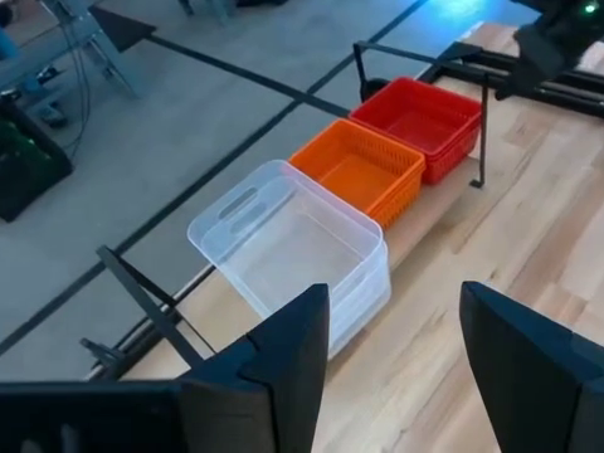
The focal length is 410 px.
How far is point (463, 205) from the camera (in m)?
0.578
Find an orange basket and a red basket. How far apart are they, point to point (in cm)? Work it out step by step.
Orange basket: at (359, 162), depth ~ 56.5 cm
Red basket: at (415, 112), depth ~ 58.2 cm
Difference across the image ~ 11.0 cm
Depth difference = 58.2 - 56.5 = 1.7 cm
Total distance = sqrt(difference across the image**2 + depth difference**2) = sqrt(11.0**2 + 1.7**2) = 11.1 cm
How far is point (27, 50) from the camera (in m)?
2.324
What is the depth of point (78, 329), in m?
1.707
